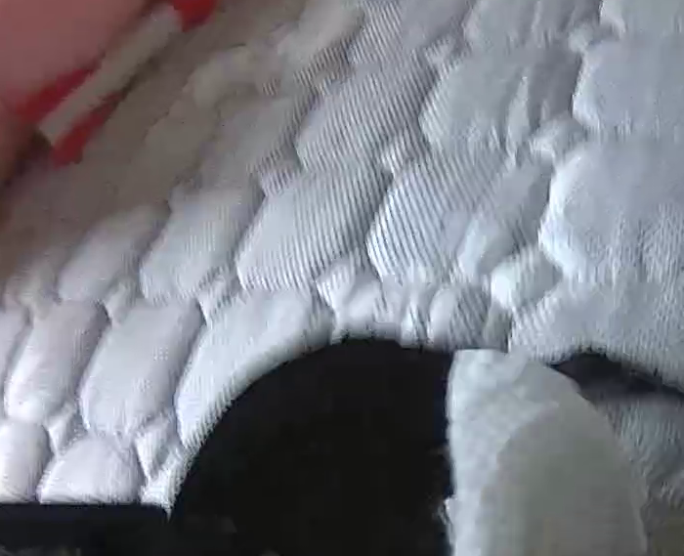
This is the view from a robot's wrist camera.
**In terms of depth, which comes first from the camera: point 380,321 or the pink plush @ 22,59?**
point 380,321

**What's the camera's distance to point 518,44?**
around 32.9 centimetres

**Which of point 346,16 and point 137,457 is the camera farther from?**
point 346,16

**Say the depth of point 226,309.**
around 31.1 centimetres

